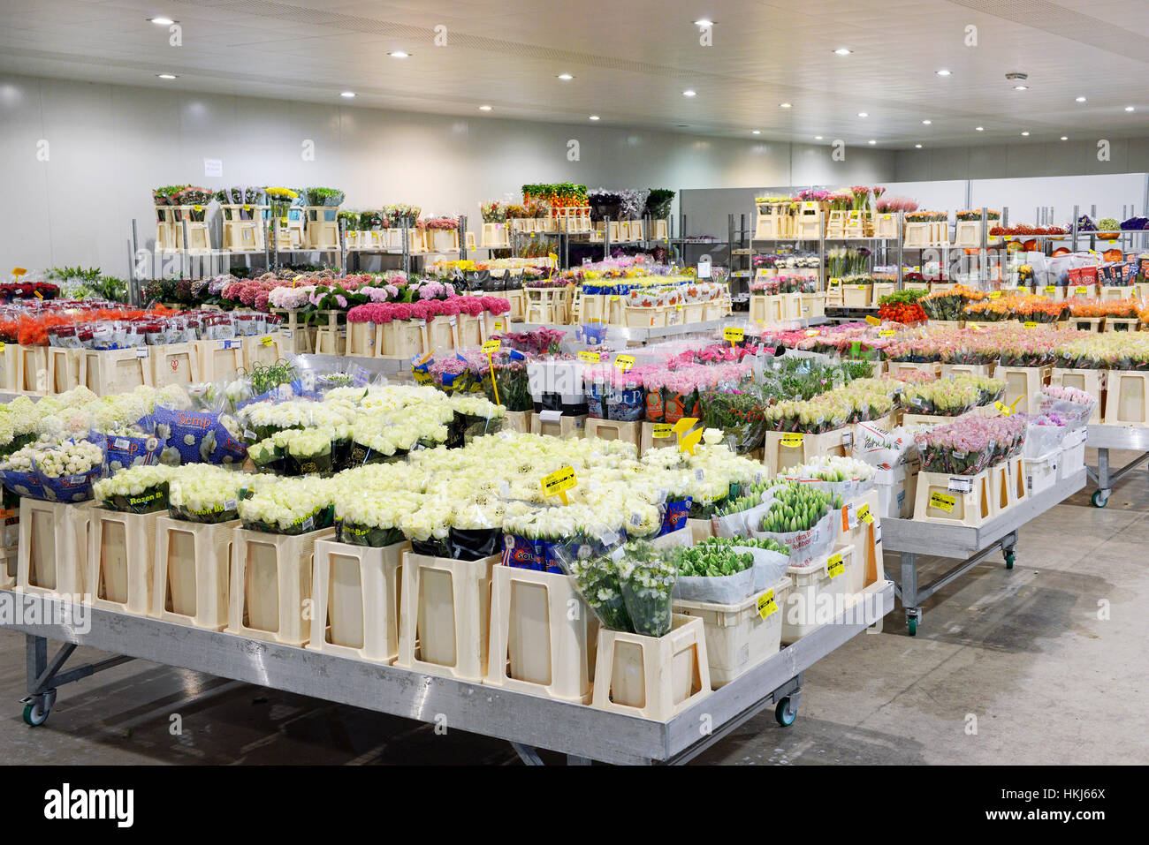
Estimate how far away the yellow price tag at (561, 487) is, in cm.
318.2
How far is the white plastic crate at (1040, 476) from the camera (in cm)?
515.2
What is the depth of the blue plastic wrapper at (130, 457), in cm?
388.9
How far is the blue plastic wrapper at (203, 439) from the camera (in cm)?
418.0
